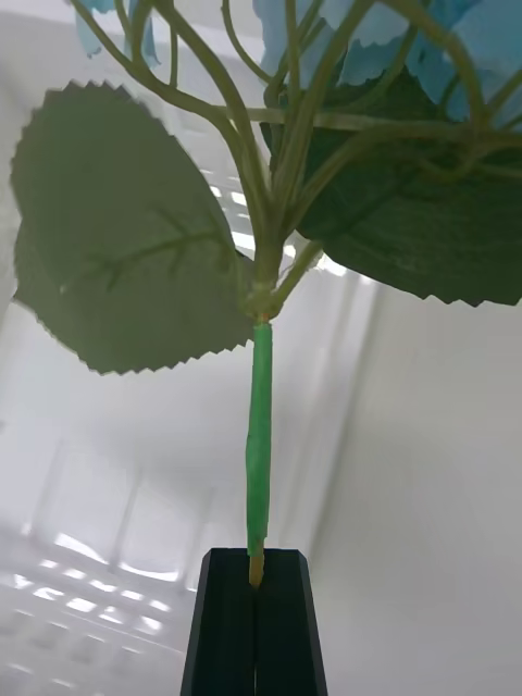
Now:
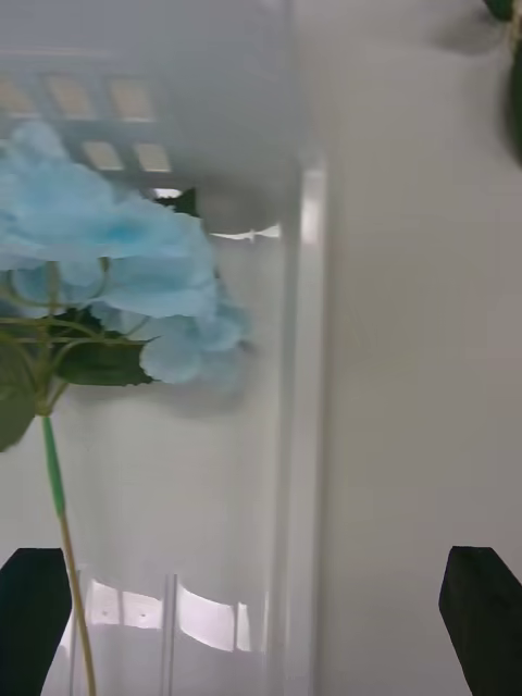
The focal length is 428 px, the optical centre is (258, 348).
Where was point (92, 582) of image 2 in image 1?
[148, 478]
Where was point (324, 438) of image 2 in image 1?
[347, 416]
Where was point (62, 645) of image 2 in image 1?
[115, 518]
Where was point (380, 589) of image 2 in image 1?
[364, 545]
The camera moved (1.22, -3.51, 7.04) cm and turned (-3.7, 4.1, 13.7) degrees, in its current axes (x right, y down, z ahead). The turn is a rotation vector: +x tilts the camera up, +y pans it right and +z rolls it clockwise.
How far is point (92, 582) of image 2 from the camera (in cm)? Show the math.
In image 1: (148, 478)
Lens distortion: small
Corrected for the turn = (148, 478) rotated by (3.7, -4.1, -13.7) degrees = (148, 476)
Disparity in y = 476 - 582 = -106 px
Pixels from centre = 476 - 348 = 128 px
Depth = (focal length · move down - pixels from centre · move ahead) / disparity = (428 · (-3.51) - 128 · 7.04) / (-106) = (-1502.28 - 901.12) / (-106) = -2403.4 / (-106) = 22.7 cm
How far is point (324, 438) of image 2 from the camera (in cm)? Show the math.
In image 1: (347, 416)
Lens distortion: small
Corrected for the turn = (347, 416) rotated by (3.7, -4.1, -13.7) degrees = (325, 369)
Disparity in y = 369 - 438 = -69 px
Pixels from centre = 369 - 348 = 21 px
Depth = (focal length · move down - pixels from centre · move ahead) / disparity = (428 · (-3.51) - 21 · 7.04) / (-69) = (-1502.28 - 147.84) / (-69) = -1650.12 / (-69) = 23.9 cm
